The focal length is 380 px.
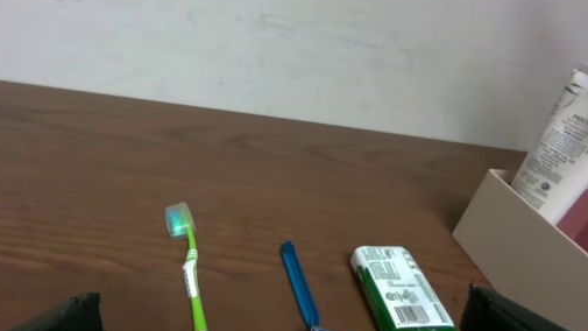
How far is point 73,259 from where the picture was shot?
292 millimetres

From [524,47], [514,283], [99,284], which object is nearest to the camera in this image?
[99,284]

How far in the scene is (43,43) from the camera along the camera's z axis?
508 mm

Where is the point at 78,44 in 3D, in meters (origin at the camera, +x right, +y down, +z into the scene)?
(-0.302, -0.169, 0.517)

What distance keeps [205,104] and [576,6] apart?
0.59 m

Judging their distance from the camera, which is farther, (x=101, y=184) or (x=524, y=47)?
(x=524, y=47)

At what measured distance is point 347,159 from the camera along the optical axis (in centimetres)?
55.6

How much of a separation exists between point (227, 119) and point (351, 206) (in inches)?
9.54

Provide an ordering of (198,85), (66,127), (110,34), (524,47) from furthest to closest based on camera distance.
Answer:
(524,47) → (198,85) → (110,34) → (66,127)

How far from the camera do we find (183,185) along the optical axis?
0.41 m

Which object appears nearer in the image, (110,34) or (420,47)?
(110,34)

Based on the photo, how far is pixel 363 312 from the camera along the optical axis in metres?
0.32

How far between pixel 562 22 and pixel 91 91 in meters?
0.74

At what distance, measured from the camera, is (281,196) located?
0.44 m

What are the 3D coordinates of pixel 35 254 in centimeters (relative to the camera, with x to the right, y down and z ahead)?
(-20.5, 7.1, 28.6)

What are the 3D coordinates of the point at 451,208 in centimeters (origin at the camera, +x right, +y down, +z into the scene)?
(20.5, 5.6, 50.3)

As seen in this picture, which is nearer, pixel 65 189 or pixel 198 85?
pixel 65 189

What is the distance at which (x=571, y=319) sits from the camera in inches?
11.89

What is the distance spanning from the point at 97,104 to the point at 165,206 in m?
0.25

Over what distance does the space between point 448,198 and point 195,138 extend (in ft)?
1.16

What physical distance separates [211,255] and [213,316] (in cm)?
6.4

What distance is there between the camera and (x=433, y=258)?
0.40 metres

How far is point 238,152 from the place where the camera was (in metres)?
0.50
